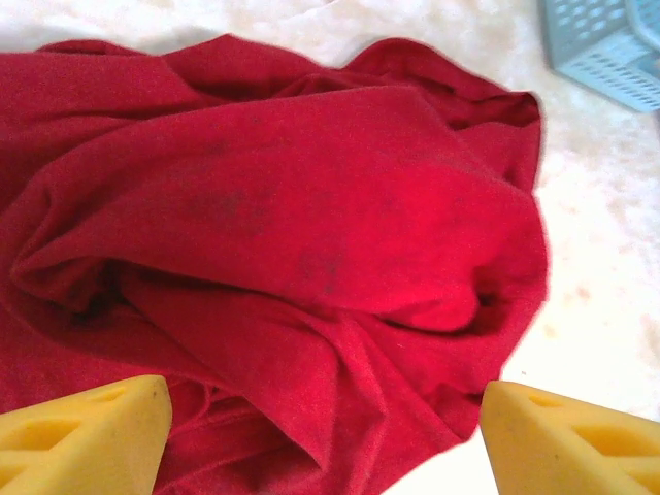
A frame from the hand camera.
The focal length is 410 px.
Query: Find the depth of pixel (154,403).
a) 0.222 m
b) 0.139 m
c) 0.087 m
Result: c
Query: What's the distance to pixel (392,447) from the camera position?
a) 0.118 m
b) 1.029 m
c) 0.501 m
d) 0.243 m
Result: d
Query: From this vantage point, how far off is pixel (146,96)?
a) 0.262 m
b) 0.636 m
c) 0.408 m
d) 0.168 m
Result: d
